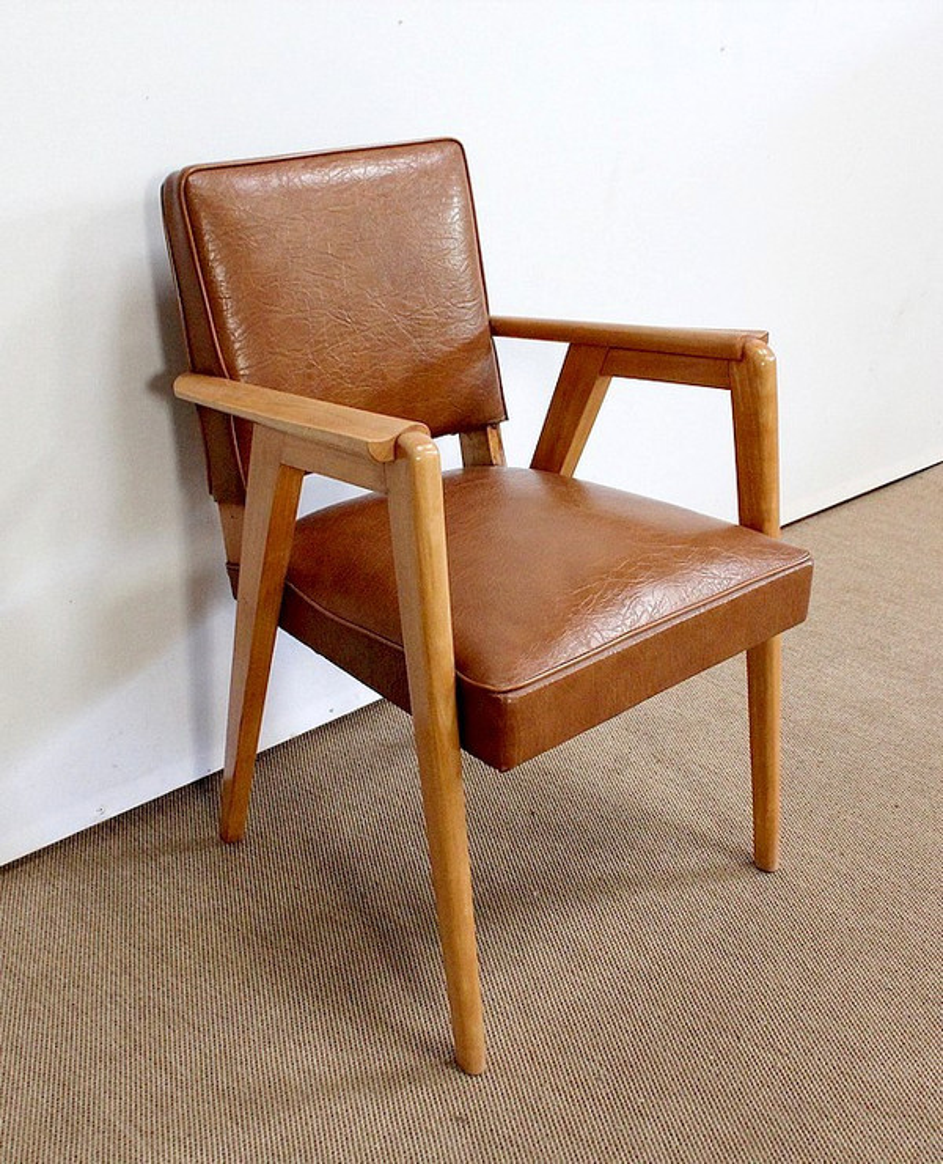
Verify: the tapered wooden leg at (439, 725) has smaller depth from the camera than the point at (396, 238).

yes

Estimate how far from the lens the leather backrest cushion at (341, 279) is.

1.91 metres

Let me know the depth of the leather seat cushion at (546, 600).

1.66 metres

